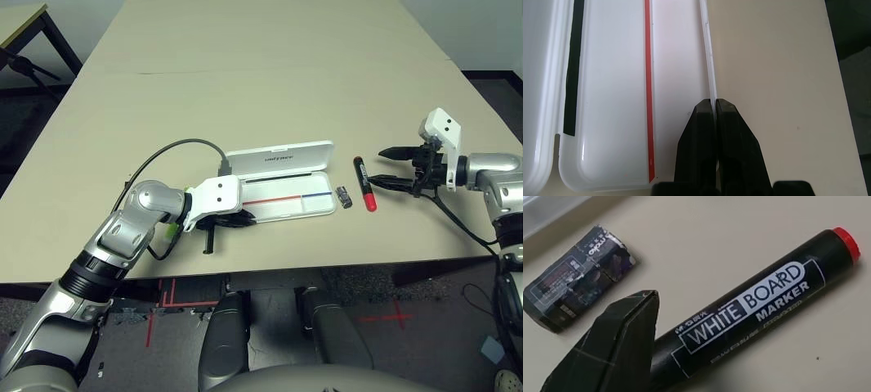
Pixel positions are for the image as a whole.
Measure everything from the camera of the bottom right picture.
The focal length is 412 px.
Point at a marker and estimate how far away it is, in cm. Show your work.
Pixel: (750, 308)
Opposite edges: (729, 291), (758, 334)
Apparent size = √((758 - 729)² + (334 - 291)²) = 52 px
Physical size ≈ 1.8 cm
Depth = focal length · physical size / apparent size = 412 · 1.8 / 52 = 14.3 cm
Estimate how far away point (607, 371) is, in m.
0.086
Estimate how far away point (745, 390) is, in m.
0.148
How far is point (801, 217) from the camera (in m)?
0.173
